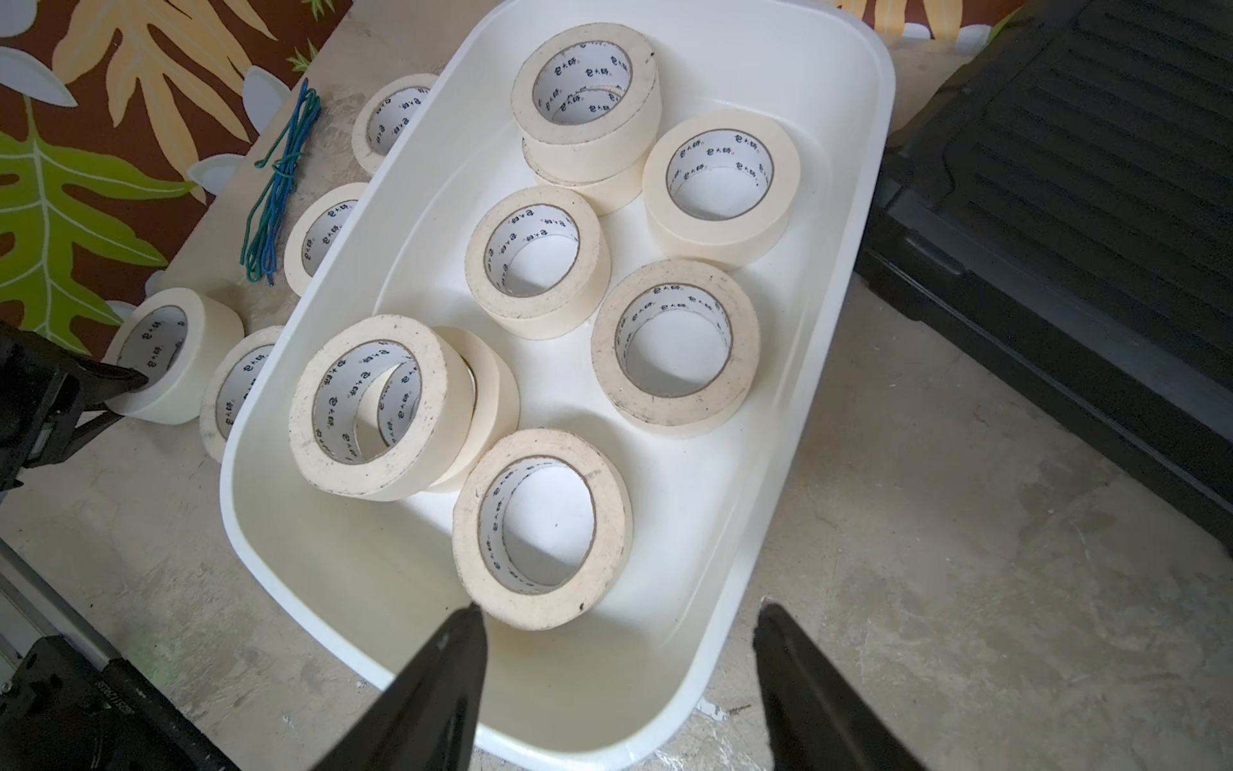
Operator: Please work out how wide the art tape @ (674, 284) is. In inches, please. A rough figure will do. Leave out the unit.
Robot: 4
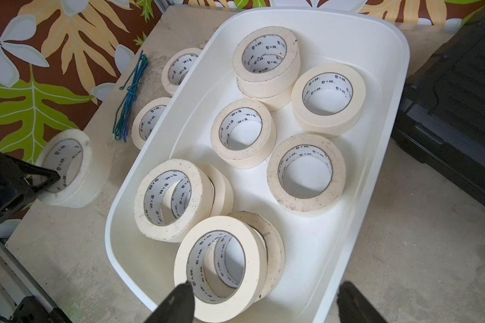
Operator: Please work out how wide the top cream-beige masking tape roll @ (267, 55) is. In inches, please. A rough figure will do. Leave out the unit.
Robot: 4
